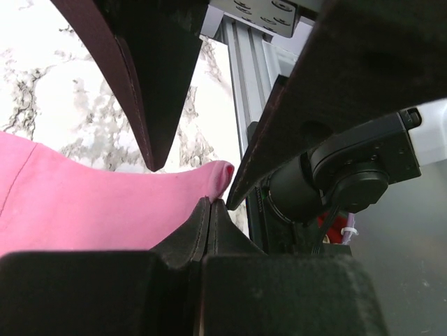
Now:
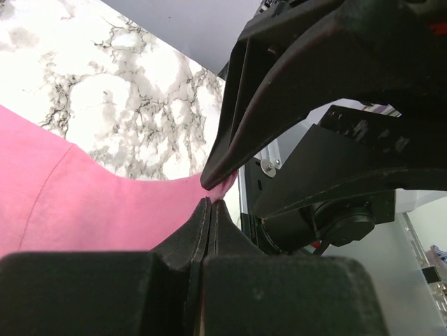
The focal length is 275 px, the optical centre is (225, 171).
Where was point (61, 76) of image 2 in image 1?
[24, 72]
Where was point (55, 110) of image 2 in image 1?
[19, 110]
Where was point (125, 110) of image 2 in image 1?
[99, 96]
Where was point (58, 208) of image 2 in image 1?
[29, 212]
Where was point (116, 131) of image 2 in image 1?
[90, 121]
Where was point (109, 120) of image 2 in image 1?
[81, 110]
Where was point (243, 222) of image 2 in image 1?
[248, 196]
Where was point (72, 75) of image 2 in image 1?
[36, 69]
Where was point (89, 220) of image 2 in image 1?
[64, 220]
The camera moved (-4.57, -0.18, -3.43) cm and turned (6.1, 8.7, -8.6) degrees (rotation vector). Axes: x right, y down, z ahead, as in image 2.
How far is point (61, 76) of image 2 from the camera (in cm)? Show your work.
Same point in image 1: (24, 72)
Lens distortion: small
With the camera's turn undone = (24, 72) rotated by (-6.1, -8.7, 8.6) degrees = (-21, 59)
Disparity in x = -21 - 61 = -82 px
Pixels from centre = -21 - 225 = -246 px
Depth = (focal length * move right - pixels from centre * move ahead) / disparity = (275 * (-4.57) - (-246) * (-3.43)) / (-82) = (-1256.75 - 843.78) / (-82) = -2100.53 / (-82) = 25.6 cm
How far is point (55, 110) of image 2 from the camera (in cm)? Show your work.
Same point in image 1: (19, 110)
Lens distortion: small
With the camera's turn undone = (19, 110) rotated by (-6.1, -8.7, 8.6) degrees = (-37, 97)
Disparity in x = -37 - 55 = -92 px
Pixels from centre = -37 - 225 = -262 px
Depth = (focal length * move right - pixels from centre * move ahead) / disparity = (275 * (-4.57) - (-262) * (-3.43)) / (-92) = (-1256.75 - 898.66) / (-92) = -2155.41 / (-92) = 23.4 cm
